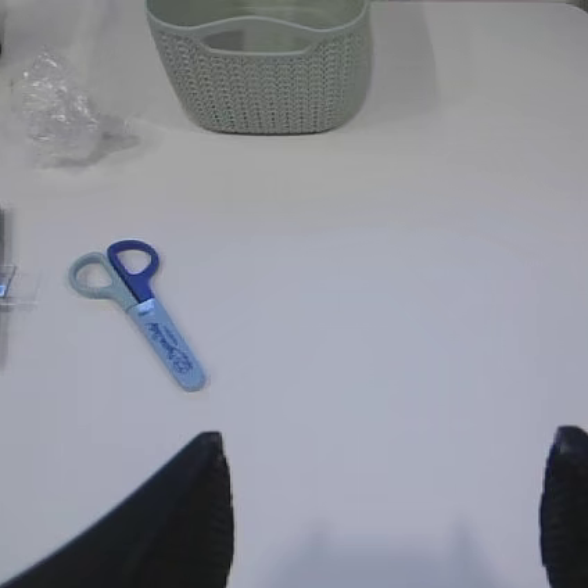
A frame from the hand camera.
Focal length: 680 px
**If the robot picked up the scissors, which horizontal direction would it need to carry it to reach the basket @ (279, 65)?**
right

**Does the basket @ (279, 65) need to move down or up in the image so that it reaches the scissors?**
down

